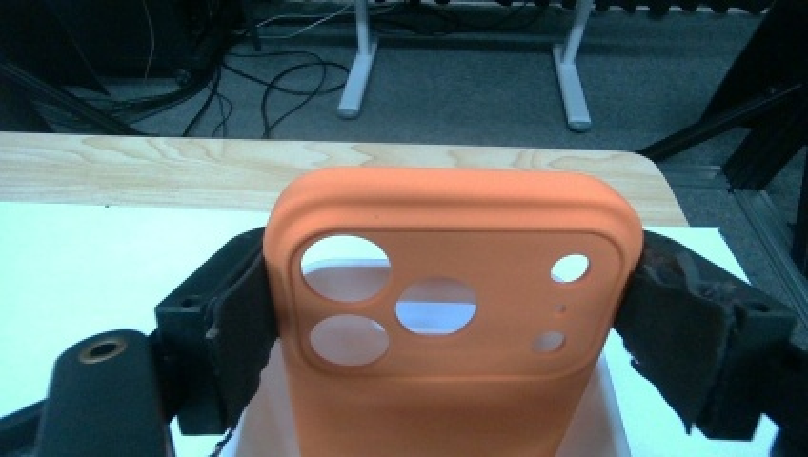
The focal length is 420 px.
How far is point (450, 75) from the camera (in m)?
1.529
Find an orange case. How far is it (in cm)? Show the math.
Location: (467, 393)
Endpoints: (277, 312), (614, 312)
Apparent span = 614 - 277 = 337 px
Actual span ≈ 6.9 cm
Depth = focal length * actual span / apparent span = 420 * 6.9 / 337 = 8.6 cm
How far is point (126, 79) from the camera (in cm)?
131.2
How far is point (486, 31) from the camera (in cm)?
172.2
